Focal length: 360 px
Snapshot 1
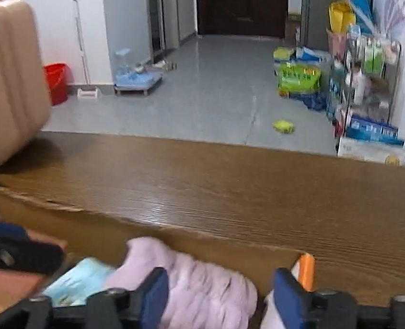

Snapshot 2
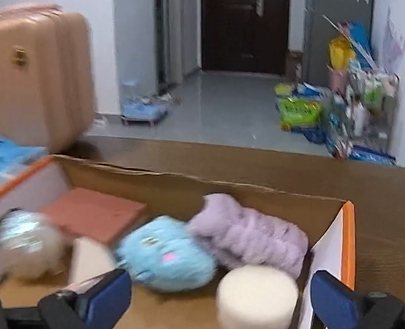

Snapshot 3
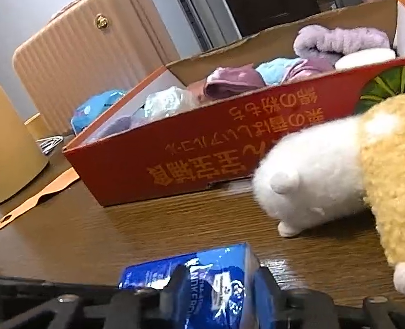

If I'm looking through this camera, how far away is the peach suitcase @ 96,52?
23.8 inches.
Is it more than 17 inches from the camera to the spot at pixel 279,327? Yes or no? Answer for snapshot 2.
No.
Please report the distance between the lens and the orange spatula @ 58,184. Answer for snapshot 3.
19.1 inches.
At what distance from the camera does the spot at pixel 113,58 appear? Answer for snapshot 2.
106.3 inches.
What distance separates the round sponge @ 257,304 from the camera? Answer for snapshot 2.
9.5 inches.
